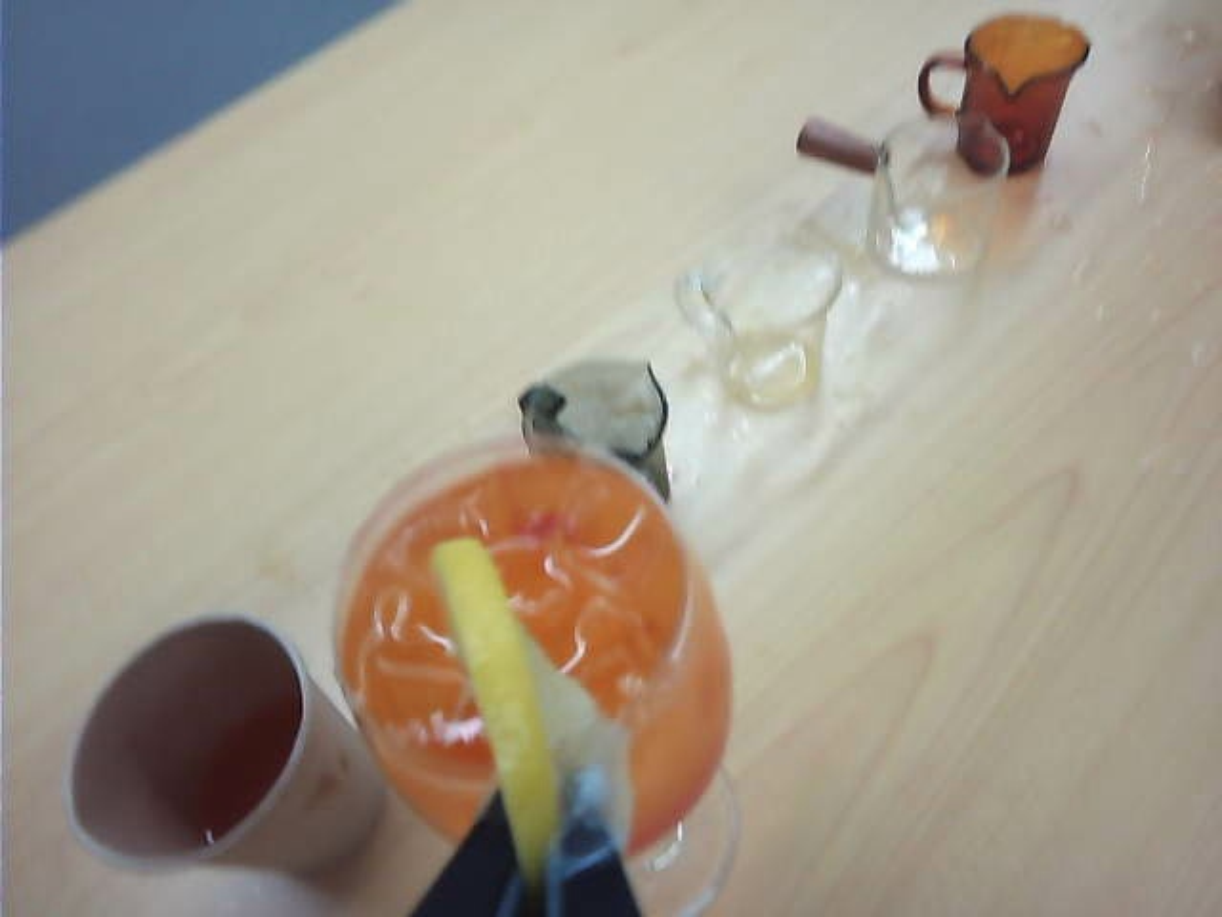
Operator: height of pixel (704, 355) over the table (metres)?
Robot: Its height is 0.000 meters.
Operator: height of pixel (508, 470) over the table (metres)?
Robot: It's 0.193 meters up.
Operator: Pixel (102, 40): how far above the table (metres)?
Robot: Its height is 0.076 meters.
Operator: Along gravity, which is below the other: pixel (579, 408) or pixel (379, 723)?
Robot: Pixel (579, 408) is lower.
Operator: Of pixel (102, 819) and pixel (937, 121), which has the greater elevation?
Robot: It's pixel (102, 819).
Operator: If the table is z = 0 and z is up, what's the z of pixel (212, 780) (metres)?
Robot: Its height is 0.031 meters.
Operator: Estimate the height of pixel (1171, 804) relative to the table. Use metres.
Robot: It's 0.000 meters up.
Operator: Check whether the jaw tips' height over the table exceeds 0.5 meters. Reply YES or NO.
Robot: NO
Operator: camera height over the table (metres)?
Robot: The camera is at 0.335 meters.
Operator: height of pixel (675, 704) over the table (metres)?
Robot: It's 0.180 meters up.
